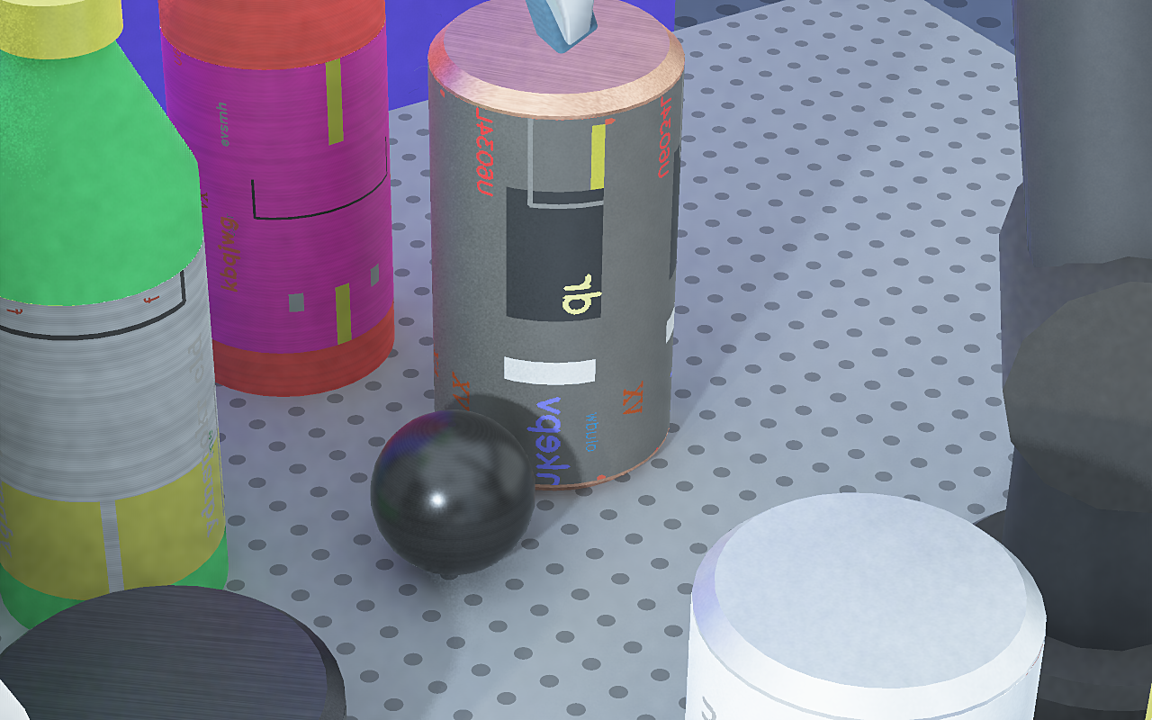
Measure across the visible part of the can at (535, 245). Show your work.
Physical size ≈ 6.4 cm
Edge pixels: (431, 245), (676, 245)
Apparent size = 676 - 431 = 245 px
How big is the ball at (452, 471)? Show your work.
Physical size ≈ 4.2 cm
Edge pixels: (452, 409), (452, 574)
Apparent size = 574 - 409 = 165 px
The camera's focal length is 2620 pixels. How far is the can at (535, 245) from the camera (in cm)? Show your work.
Depth = focal length * physical size / apparent size = 2620 * 6.4 / 245 = 68.4 cm
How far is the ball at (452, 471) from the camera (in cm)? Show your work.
Depth = focal length * physical size / apparent size = 2620 * 4.2 / 165 = 66.7 cm
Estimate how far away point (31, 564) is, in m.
0.648
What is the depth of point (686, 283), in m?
0.805
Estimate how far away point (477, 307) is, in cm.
68.5
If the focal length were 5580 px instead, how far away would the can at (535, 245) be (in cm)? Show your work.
Depth = focal length * physical size / apparent size = 5580 * 6.4 / 245 = 145.8 cm
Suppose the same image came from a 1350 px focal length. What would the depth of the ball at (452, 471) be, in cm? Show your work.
Depth = focal length * physical size / apparent size = 1350 * 4.2 / 165 = 34.4 cm
